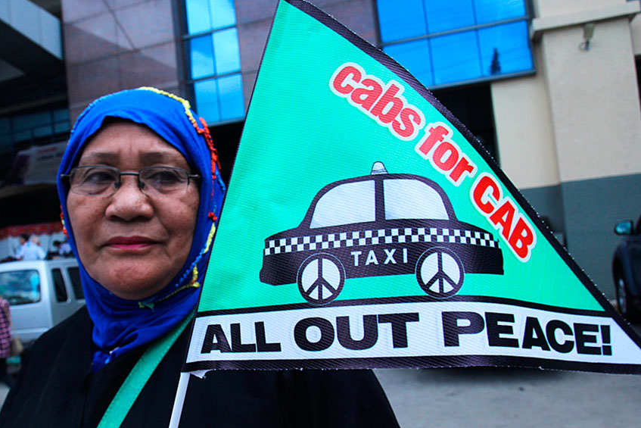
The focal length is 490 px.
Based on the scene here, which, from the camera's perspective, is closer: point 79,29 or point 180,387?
point 180,387

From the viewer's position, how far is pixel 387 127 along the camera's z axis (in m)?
0.94

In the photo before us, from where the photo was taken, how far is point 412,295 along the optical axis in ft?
2.90

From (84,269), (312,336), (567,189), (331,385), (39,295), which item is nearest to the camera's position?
(312,336)

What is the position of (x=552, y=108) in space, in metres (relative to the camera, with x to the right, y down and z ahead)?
(4.81, -2.18, 10.21)

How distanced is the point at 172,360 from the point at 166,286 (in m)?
0.20

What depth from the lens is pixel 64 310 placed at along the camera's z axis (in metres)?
8.12

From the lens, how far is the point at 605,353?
0.93 meters

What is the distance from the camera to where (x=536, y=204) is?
34.5 ft

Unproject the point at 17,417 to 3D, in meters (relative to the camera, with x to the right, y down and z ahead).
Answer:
(-0.90, 0.61, 1.47)

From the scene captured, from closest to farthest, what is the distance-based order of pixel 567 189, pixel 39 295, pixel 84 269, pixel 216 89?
pixel 84 269
pixel 39 295
pixel 567 189
pixel 216 89

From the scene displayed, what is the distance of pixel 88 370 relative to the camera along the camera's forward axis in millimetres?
1433

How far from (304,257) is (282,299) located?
9cm

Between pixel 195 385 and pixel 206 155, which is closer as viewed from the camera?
pixel 195 385

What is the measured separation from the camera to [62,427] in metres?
1.32

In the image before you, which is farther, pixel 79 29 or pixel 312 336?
pixel 79 29

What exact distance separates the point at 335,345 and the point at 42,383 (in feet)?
3.69

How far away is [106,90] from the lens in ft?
43.9

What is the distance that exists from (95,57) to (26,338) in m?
8.62

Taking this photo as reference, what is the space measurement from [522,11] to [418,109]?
37.7 feet

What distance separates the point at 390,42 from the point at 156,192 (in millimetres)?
11108

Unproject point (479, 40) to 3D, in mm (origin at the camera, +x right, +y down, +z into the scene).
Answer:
(3516, -3834, 10919)

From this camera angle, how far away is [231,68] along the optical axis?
492 inches
